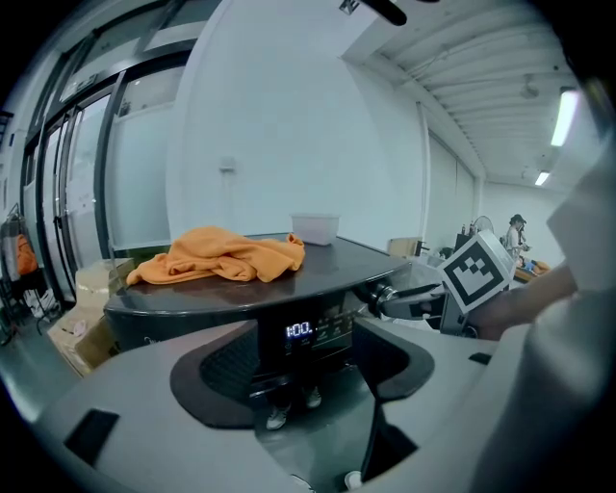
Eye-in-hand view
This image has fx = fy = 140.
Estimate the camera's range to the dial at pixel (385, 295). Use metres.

The depth is 0.240m.

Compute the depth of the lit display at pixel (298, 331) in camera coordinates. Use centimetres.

The depth is 18.9cm.

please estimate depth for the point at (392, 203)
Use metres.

The point at (392, 203) sits about 1.230m away.

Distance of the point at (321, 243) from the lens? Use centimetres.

The depth is 43.7cm.

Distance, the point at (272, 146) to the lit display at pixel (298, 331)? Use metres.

Around 0.972m.

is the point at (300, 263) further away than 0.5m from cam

Nope.

